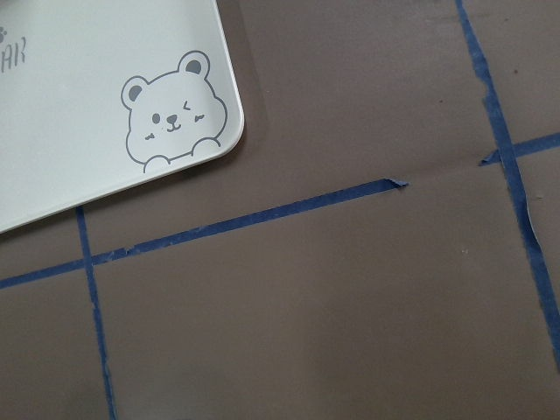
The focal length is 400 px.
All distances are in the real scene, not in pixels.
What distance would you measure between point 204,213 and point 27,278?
227mm

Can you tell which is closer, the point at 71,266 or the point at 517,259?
the point at 517,259

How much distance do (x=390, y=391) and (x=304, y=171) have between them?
0.628ft

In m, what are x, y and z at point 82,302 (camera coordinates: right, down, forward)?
(-0.205, 0.097, 0.417)

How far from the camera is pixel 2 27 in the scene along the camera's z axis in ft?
1.544

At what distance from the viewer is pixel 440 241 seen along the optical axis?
313 mm

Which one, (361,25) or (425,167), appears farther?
(361,25)

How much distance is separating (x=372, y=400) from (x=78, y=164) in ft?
1.190

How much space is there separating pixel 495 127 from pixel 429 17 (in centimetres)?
10.3

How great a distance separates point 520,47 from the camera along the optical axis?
0.301 metres

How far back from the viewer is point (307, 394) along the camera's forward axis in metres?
0.340

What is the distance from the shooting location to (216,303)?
37.0cm

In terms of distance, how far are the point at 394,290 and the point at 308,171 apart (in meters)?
0.121

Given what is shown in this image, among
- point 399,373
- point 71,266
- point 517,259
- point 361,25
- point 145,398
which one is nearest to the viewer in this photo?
point 517,259

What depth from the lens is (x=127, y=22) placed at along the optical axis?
41.4 centimetres

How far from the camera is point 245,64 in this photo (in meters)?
0.371

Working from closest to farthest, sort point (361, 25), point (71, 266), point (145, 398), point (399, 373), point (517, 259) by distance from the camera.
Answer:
point (517, 259) < point (399, 373) < point (361, 25) < point (145, 398) < point (71, 266)

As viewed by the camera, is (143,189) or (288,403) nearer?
(288,403)

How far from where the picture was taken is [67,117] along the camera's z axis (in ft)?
1.418

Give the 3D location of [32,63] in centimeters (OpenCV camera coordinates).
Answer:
(-27.9, -16.3, 45.2)

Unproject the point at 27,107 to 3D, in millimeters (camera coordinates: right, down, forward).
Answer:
(-283, -114, 451)

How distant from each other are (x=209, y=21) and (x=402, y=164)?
22.4cm

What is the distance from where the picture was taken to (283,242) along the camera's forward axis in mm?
353
